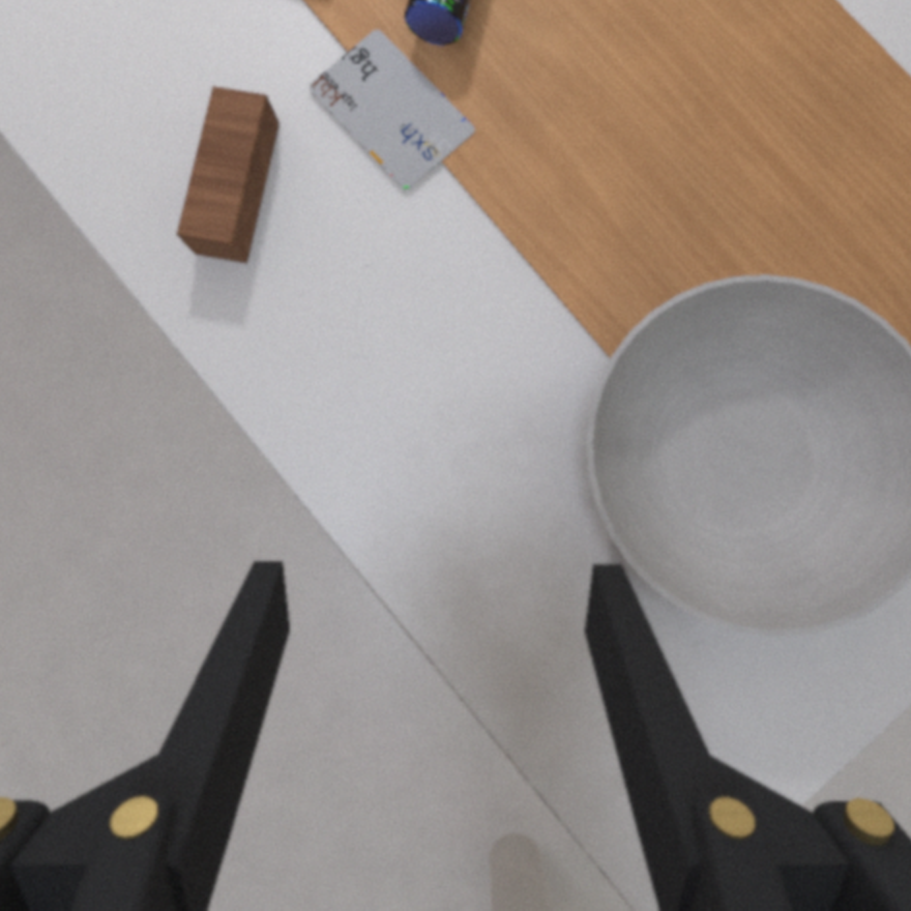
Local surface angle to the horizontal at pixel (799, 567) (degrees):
37
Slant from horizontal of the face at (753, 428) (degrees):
0
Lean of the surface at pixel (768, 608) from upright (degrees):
38
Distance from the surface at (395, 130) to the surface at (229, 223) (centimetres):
10.9
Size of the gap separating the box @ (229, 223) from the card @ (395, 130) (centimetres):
2.5
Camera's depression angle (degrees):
83
